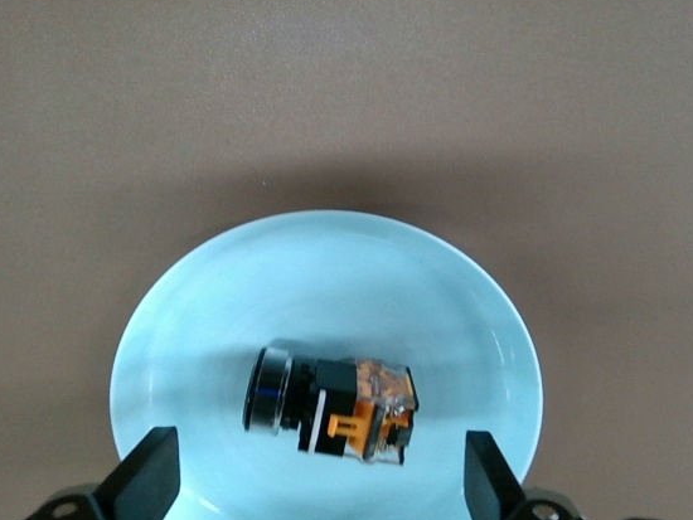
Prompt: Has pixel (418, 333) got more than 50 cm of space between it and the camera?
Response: No.

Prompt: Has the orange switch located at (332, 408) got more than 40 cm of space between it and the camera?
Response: No.

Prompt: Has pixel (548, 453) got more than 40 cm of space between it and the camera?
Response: No.

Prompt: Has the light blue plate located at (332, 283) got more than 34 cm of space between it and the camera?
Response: No.

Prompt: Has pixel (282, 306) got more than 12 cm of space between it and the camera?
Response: Yes.

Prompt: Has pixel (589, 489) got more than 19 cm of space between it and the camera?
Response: Yes.

